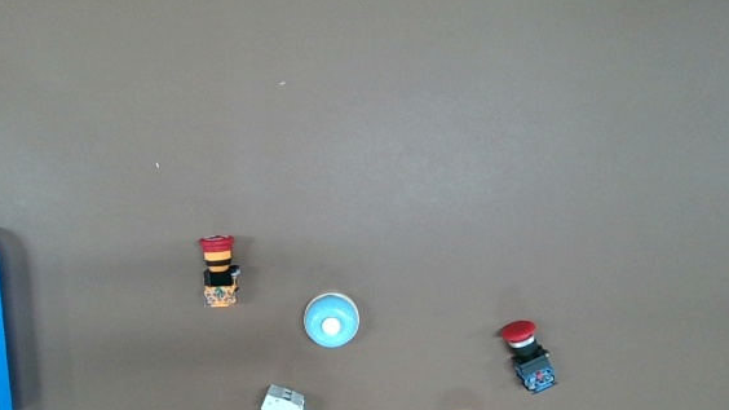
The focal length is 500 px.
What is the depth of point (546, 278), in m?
0.58
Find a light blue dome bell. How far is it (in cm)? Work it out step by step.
Location: (331, 314)
Edges: (331, 292), (331, 347)
Apparent size = 347 - 292 = 55 px
True size ≈ 6.1 cm
Depth = focal length × true size / apparent size = 500 × 6.1 / 55 = 55.5 cm
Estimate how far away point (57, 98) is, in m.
0.55
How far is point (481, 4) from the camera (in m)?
0.53
